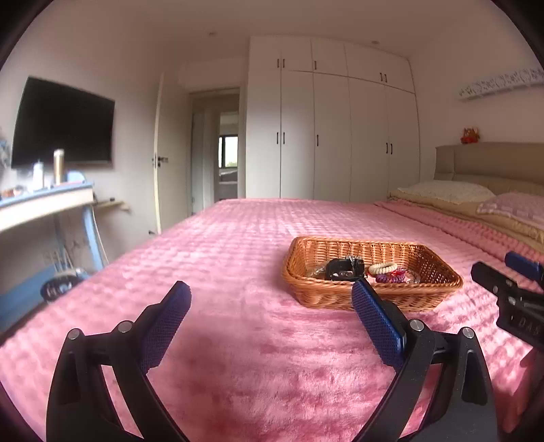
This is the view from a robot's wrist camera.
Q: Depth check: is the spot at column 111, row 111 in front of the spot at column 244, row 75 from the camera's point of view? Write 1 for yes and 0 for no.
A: 1
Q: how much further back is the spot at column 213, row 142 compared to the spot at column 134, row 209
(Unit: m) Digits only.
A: 1.97
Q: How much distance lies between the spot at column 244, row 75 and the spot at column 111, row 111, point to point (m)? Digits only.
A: 1.85
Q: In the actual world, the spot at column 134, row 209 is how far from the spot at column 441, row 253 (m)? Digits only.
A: 2.25
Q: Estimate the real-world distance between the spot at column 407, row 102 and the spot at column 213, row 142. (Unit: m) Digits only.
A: 3.36
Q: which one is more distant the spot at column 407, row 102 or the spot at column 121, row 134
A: spot at column 407, row 102
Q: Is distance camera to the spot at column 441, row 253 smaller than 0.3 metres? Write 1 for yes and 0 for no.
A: 0
